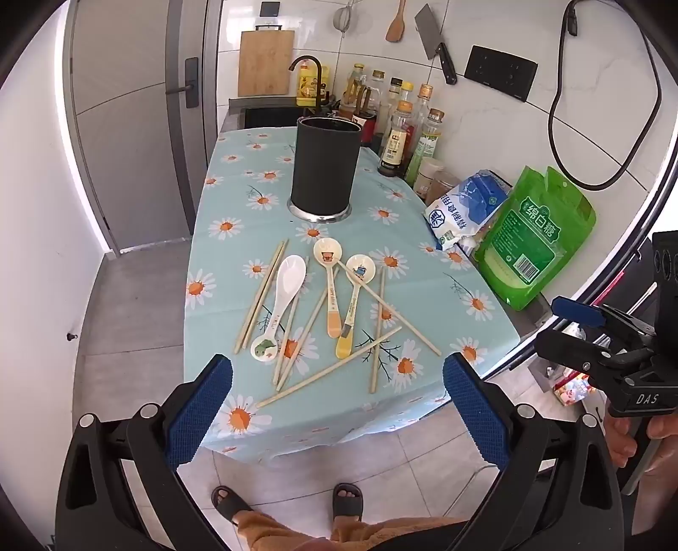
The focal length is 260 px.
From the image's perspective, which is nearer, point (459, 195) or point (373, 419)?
point (373, 419)

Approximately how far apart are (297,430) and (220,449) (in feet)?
0.34

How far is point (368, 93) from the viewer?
63.0 centimetres

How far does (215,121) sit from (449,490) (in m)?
2.14

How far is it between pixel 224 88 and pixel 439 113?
108.8 cm

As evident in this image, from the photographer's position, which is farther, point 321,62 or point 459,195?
point 321,62

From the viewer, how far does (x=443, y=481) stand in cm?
87.7

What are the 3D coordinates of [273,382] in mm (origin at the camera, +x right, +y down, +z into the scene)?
(-70, 103, 255)

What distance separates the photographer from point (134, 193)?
3.751 ft

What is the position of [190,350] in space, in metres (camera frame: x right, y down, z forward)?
(-0.174, 0.077, 0.260)

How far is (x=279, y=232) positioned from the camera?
16.30 inches

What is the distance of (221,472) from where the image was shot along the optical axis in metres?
0.79

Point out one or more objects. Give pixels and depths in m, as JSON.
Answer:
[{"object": "tabletop", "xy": [445, 271], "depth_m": 0.415}, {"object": "black holder", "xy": [325, 168], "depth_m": 0.375}, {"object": "white spoon", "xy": [281, 303], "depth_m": 0.319}]

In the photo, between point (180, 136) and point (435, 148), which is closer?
point (435, 148)

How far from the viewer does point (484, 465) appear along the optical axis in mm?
922

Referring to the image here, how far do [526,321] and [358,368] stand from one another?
12.56 inches

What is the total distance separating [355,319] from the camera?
32.8 centimetres

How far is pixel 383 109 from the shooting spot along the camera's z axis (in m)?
0.62
